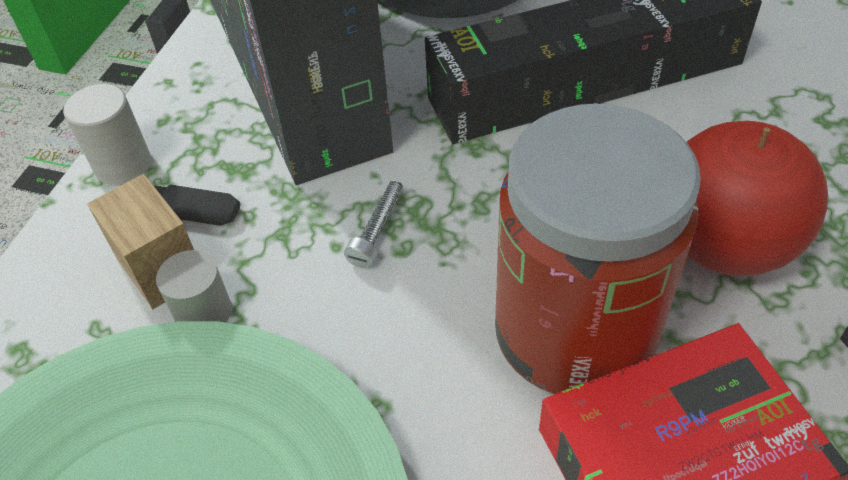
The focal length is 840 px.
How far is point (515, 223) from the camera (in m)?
0.30
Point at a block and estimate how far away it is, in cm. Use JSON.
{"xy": [140, 232], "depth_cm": 37.6}
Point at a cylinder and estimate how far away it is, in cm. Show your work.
Location: (108, 133)
Edge pixels: (81, 147), (135, 120)
Apparent span = sqrt((135 - 81)^2 + (147 - 120)^2) = 60 px
Real span: about 3.0 cm
Depth = focal length * real span / apparent span = 840 * 3.0 / 60 = 42.0 cm
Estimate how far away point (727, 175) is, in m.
0.35
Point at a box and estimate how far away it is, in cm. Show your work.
Location: (577, 57)
Edge pixels: (428, 93), (761, 2)
Apparent span = sqrt((761 - 428)^2 + (93 - 2)^2) = 345 px
Real span: about 18.8 cm
Depth = focal length * real span / apparent span = 840 * 18.8 / 345 = 45.8 cm
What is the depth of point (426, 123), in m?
0.47
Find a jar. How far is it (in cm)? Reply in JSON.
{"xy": [591, 242], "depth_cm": 27.8}
